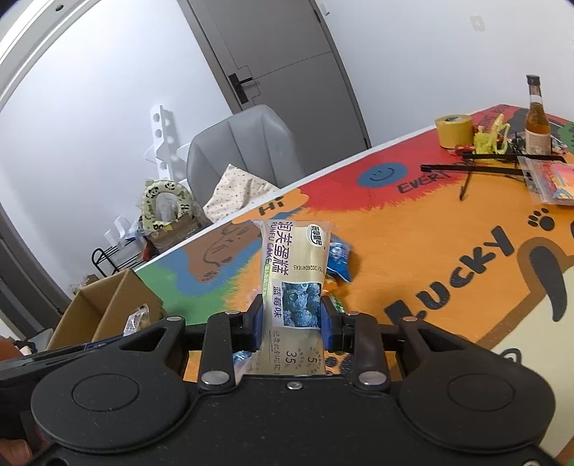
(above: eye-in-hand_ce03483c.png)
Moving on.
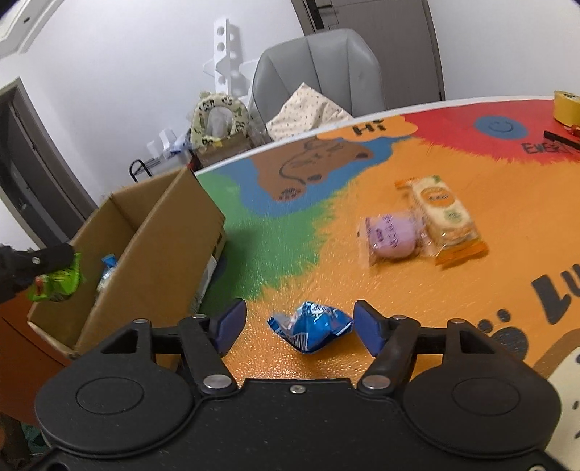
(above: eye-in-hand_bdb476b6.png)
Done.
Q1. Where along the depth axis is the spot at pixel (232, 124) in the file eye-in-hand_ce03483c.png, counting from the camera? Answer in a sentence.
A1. The distance between the lens and the spot at pixel (232, 124) in the file eye-in-hand_ce03483c.png is 41.6 in.

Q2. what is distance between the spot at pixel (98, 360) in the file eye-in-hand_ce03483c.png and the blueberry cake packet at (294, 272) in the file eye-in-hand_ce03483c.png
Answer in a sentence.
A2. A string stretched from the spot at pixel (98, 360) in the file eye-in-hand_ce03483c.png to the blueberry cake packet at (294, 272) in the file eye-in-hand_ce03483c.png would measure 4.2 in.

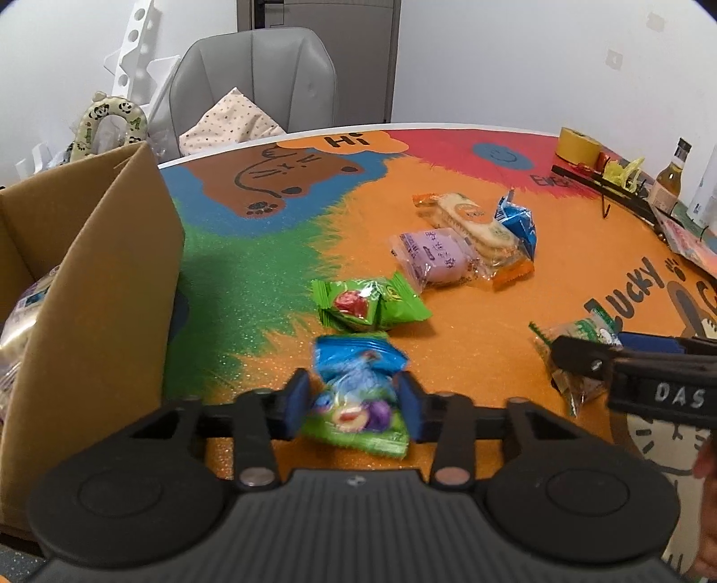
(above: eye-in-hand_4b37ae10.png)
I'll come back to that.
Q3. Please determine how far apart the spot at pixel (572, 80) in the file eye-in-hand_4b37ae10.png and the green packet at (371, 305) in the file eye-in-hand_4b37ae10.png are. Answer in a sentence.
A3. The Euclidean distance from the spot at pixel (572, 80) in the file eye-in-hand_4b37ae10.png to the green packet at (371, 305) in the file eye-in-hand_4b37ae10.png measures 41.9 in.

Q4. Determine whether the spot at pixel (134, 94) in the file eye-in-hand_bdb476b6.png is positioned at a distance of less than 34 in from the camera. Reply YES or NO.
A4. NO

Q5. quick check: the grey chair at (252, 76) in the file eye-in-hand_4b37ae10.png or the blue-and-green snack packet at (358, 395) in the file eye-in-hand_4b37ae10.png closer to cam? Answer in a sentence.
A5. Comparing how far the grey chair at (252, 76) in the file eye-in-hand_4b37ae10.png and the blue-and-green snack packet at (358, 395) in the file eye-in-hand_4b37ae10.png are from the camera, the nearer is the blue-and-green snack packet.

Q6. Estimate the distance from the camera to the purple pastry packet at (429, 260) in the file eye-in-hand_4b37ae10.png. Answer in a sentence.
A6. From where the picture was taken, the purple pastry packet at (429, 260) in the file eye-in-hand_4b37ae10.png is about 8.2 in away.

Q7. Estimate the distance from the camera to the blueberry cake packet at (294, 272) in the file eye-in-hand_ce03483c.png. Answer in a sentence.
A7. The blueberry cake packet at (294, 272) in the file eye-in-hand_ce03483c.png sits 5.7 in from the camera.

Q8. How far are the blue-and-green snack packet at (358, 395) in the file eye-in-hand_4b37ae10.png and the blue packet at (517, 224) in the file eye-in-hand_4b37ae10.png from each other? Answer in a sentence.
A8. In the real scene, the blue-and-green snack packet at (358, 395) in the file eye-in-hand_4b37ae10.png and the blue packet at (517, 224) in the file eye-in-hand_4b37ae10.png are separated by 7.5 in, point to point.

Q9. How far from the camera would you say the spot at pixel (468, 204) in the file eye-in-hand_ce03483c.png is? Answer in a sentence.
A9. The photo places the spot at pixel (468, 204) in the file eye-in-hand_ce03483c.png at a depth of 12.0 in.

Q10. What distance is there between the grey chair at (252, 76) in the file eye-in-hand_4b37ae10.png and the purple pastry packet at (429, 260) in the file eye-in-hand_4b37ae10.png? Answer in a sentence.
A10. As the crow flies, the grey chair at (252, 76) in the file eye-in-hand_4b37ae10.png to the purple pastry packet at (429, 260) in the file eye-in-hand_4b37ae10.png is 36.1 in.

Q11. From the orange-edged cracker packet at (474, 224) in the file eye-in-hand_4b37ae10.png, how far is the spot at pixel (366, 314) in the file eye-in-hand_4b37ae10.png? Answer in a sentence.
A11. From the orange-edged cracker packet at (474, 224) in the file eye-in-hand_4b37ae10.png to the spot at pixel (366, 314) in the file eye-in-hand_4b37ae10.png it is 4.8 in.

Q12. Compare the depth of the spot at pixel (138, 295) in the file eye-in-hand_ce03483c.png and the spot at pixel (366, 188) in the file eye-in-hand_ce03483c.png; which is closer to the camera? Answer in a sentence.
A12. When the spot at pixel (138, 295) in the file eye-in-hand_ce03483c.png and the spot at pixel (366, 188) in the file eye-in-hand_ce03483c.png are compared by distance to the camera, the closer is the spot at pixel (138, 295) in the file eye-in-hand_ce03483c.png.

